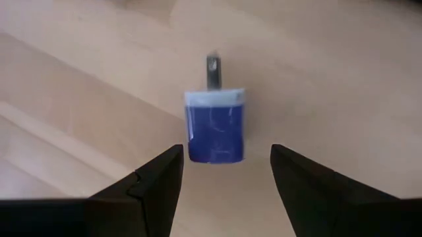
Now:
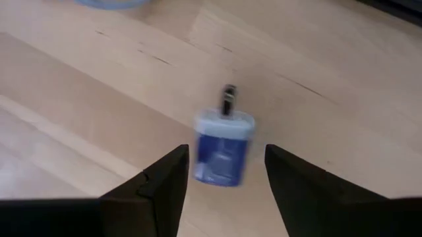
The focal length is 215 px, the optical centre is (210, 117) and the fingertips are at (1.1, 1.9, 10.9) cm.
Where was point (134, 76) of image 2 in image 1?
[116, 64]
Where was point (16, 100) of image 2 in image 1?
out of view
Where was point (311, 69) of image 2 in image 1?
[298, 47]
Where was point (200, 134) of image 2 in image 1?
[190, 107]
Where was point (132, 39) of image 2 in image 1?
[114, 24]
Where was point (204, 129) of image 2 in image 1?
[193, 101]
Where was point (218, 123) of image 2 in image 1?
[207, 93]
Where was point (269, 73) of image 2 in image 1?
[256, 53]
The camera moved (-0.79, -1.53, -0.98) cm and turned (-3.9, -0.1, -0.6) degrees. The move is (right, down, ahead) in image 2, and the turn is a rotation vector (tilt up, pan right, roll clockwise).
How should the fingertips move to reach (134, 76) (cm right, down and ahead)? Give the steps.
Same point in image 1: (116, 64)
Lens distortion: small
With the camera's turn undone = (116, 64) rotated by (3.9, 0.1, 0.6) degrees = (115, 47)
Disparity in y = 47 - 76 = -29 px
Pixels from centre = 47 - 117 = -70 px
Depth = (focal length × move down - pixels from centre × move ahead) / disparity = (215 × (-1.53) - (-70) × (-0.98)) / (-29) = (-328.95 - 68.6) / (-29) = -397.55 / (-29) = 13.7 cm
Right of the camera = (x - centre x) × depth / focal length = (134 - 210) × 13.7 / 215 = -4.8 cm
Down from the camera = (y - centre y) × depth / focal length = (76 - 117) × 13.7 / 215 = -2.6 cm
From the fingertips = (right, down, depth) - fingertips = (-4.8, -2.6, 13.7) - (1.1, 1.9, 10.9) = (-5.9, -4.5, 2.8) cm
Between the fingers? no
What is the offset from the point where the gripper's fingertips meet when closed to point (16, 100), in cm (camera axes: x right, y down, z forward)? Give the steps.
Same point in image 1: out of view, so can't triangulate
Depth by eye ≈ 16.0 cm
Right of the camera ≈ -14.6 cm
Down from the camera ≈ -1.3 cm
From the fingertips = (right, down, depth) - fingertips = (-14.6, -1.3, 16.0) - (1.1, 1.9, 10.9) = (-15.7, -3.2, 5.1) cm
Between the fingers? no
